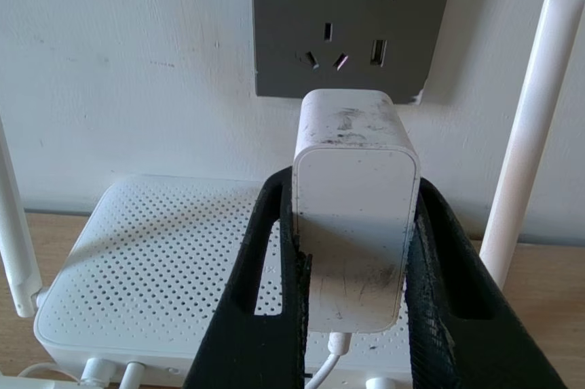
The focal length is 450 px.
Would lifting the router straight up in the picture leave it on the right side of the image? No
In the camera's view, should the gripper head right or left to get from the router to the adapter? Right
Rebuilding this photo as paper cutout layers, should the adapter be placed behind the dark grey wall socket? No
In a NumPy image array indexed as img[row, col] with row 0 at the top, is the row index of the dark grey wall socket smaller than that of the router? Yes
